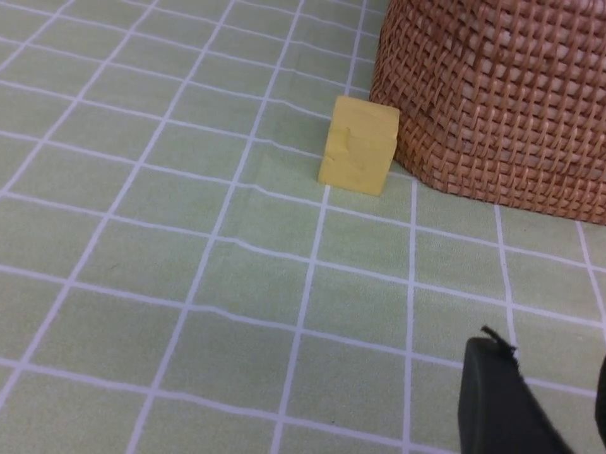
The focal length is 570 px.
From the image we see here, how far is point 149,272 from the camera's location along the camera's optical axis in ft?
0.789

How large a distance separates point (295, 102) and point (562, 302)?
0.188 meters

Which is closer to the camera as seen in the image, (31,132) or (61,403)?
(61,403)

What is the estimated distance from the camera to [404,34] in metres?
0.291

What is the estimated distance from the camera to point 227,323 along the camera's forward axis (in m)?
0.228

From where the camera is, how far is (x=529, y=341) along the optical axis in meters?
0.249

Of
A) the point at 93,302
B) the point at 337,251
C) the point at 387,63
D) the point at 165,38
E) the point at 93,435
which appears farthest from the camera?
the point at 165,38

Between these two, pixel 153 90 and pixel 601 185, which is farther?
pixel 153 90

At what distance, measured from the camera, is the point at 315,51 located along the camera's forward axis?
0.394 metres

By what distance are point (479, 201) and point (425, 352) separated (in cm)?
11.1

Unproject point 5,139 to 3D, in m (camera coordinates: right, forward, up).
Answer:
(-0.142, 0.283, 0.042)

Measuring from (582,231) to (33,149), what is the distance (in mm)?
287

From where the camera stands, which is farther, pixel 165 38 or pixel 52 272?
pixel 165 38

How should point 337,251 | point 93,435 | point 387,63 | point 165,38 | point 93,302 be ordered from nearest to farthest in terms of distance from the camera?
1. point 93,435
2. point 93,302
3. point 337,251
4. point 387,63
5. point 165,38

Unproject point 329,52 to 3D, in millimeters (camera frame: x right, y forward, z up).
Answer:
(19, 396, 121)

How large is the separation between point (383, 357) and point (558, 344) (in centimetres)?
8.5

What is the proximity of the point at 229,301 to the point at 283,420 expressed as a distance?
0.182 feet

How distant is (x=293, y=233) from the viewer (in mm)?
270

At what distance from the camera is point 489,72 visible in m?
0.261

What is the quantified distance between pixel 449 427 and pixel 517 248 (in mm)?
116

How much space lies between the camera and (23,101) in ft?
1.000

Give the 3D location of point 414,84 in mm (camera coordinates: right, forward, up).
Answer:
(57, 292, 73)

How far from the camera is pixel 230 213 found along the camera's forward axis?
27.2 centimetres
